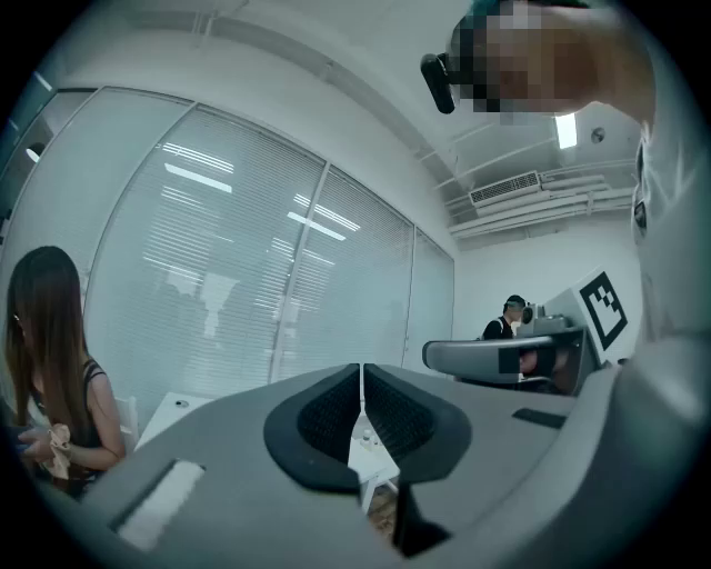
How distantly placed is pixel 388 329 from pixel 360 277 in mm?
504

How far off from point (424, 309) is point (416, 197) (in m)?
1.28

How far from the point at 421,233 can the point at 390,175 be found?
2.341 feet

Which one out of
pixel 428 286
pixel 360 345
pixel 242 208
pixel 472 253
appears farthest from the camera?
pixel 472 253

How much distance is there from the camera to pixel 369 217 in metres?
1.33

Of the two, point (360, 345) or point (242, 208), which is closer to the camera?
point (242, 208)

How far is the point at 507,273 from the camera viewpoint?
1732 mm

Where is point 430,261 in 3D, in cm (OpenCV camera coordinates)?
(84.5, -25.3, 181.8)

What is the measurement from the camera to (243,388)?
72.7 centimetres

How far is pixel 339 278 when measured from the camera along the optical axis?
44.53 inches

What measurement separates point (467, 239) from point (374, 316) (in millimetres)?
2029

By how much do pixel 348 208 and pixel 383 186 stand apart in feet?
1.74

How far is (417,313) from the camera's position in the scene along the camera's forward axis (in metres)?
1.59

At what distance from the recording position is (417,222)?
1.71 m

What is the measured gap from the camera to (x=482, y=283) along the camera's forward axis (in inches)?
76.55

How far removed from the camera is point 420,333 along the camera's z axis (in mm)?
1608

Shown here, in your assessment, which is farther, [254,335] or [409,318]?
[409,318]

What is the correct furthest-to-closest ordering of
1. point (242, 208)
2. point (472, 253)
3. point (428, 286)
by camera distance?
point (472, 253), point (428, 286), point (242, 208)

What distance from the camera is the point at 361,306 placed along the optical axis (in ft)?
4.01

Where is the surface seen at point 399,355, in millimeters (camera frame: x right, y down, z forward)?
(384, 642, 1415)

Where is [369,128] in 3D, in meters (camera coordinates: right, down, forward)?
(0.137, -1.669, 1.413)

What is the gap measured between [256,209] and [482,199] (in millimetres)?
2325

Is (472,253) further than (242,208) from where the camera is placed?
Yes
